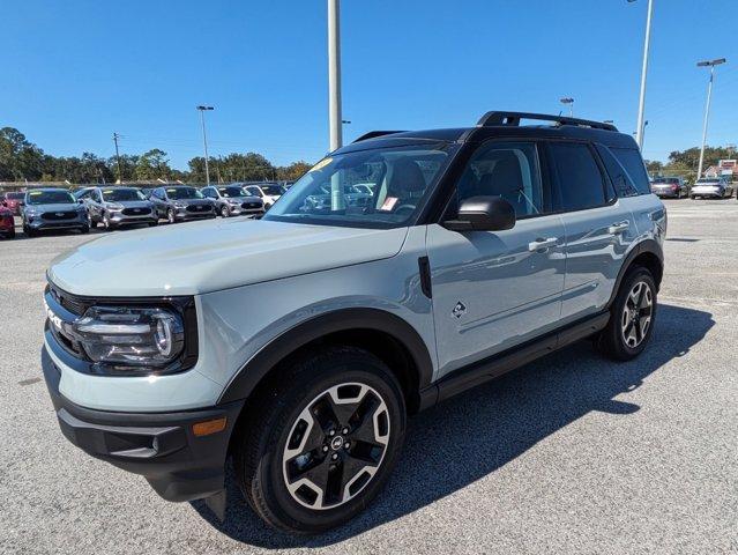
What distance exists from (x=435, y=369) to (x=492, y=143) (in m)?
1.41

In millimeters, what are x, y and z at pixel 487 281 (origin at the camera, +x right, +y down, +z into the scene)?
(671, 23, 2748)

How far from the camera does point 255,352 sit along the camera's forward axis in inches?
75.2

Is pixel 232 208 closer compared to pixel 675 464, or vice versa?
pixel 675 464

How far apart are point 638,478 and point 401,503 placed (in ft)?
4.22

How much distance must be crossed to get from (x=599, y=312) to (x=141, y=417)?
11.1ft

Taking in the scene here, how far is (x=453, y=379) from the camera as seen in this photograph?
270cm

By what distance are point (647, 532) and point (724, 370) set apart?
8.28 feet

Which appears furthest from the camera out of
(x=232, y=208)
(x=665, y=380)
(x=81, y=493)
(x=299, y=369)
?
(x=232, y=208)

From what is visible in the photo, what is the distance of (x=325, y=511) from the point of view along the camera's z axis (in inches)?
88.3

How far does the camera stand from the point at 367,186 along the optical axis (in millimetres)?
3121

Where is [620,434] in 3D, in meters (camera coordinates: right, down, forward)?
(1.58, 0.98, 3.06)

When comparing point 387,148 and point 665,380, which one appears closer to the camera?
point 387,148

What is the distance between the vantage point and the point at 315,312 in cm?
206

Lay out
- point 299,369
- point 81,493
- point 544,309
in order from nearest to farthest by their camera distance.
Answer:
point 299,369
point 81,493
point 544,309

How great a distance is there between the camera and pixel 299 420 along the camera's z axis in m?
2.09

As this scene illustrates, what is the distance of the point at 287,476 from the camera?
210 centimetres

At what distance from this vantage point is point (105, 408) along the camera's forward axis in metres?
1.82

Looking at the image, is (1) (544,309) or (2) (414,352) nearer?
(2) (414,352)

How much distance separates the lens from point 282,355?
1969 mm

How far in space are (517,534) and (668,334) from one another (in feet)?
12.2

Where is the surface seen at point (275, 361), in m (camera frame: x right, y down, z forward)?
(-0.38, 0.34, 1.96)

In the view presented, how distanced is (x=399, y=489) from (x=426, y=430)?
0.66 metres
